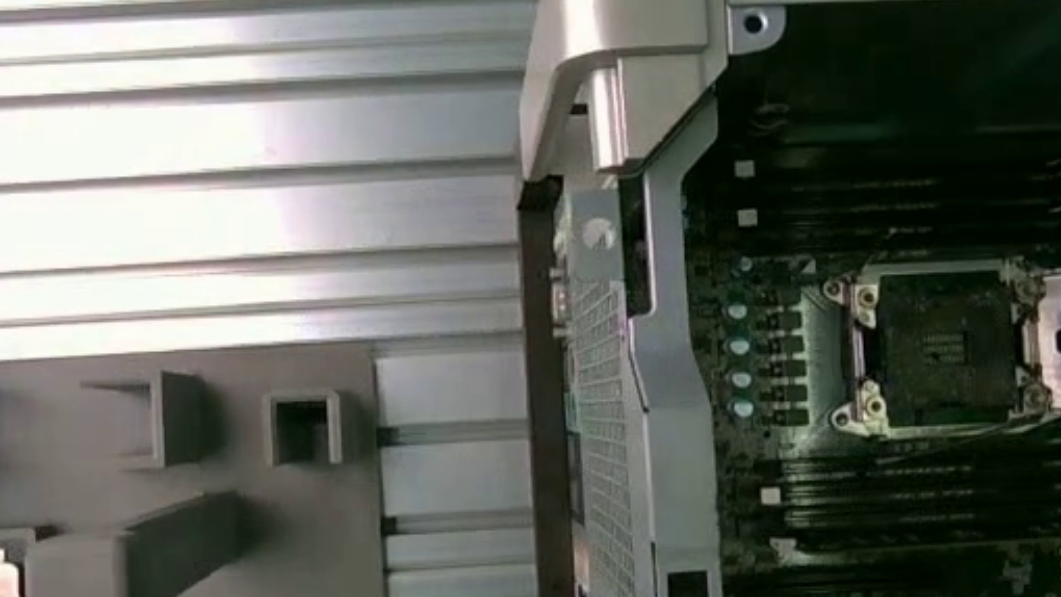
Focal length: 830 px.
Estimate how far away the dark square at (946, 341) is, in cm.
35.9
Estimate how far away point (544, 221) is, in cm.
35.4
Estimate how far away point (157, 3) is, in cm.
37.4
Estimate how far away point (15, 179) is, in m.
0.369
